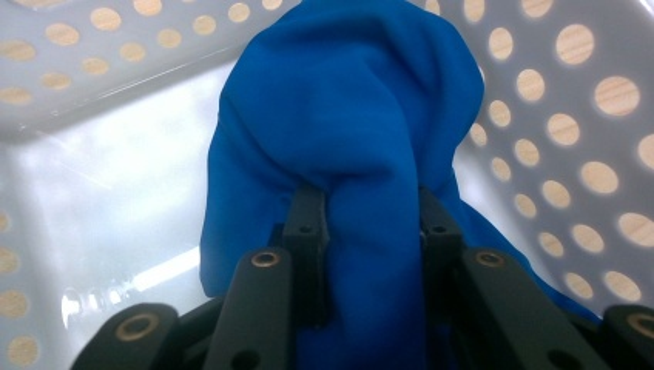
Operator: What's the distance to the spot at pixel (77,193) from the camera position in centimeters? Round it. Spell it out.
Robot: twelve centimetres
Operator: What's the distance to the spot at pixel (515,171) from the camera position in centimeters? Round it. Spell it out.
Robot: eleven centimetres
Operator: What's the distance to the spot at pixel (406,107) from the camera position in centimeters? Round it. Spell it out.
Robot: ten centimetres
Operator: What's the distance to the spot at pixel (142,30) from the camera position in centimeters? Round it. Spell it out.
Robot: twelve centimetres
